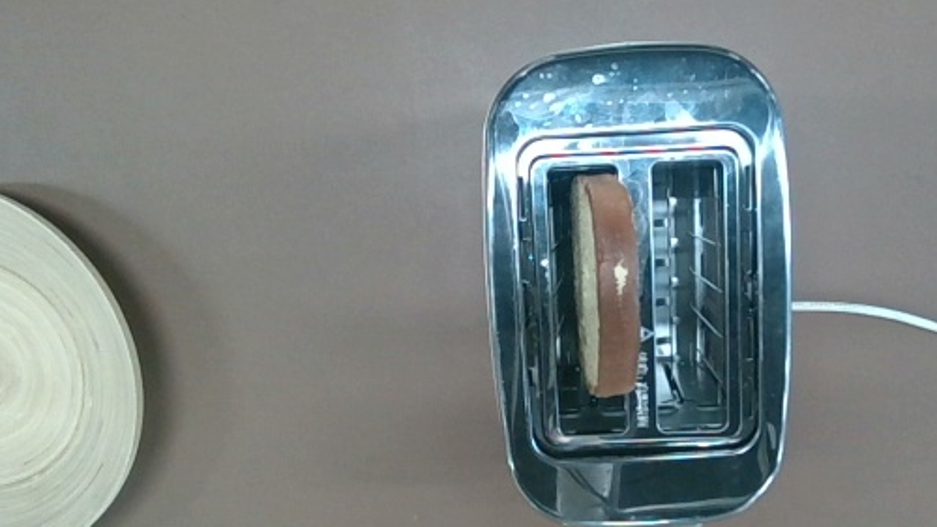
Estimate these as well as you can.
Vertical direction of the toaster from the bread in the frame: up
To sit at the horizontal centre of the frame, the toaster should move left.
